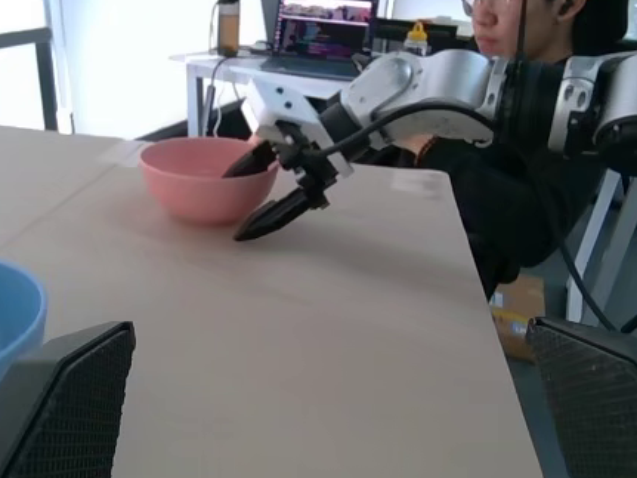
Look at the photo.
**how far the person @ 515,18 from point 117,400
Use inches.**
36.9 in

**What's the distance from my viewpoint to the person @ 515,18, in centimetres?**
90.0 cm

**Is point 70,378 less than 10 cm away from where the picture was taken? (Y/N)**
Y

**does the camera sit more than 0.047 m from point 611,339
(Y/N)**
Y

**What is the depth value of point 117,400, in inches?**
3.6 in

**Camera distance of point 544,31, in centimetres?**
91.9 cm

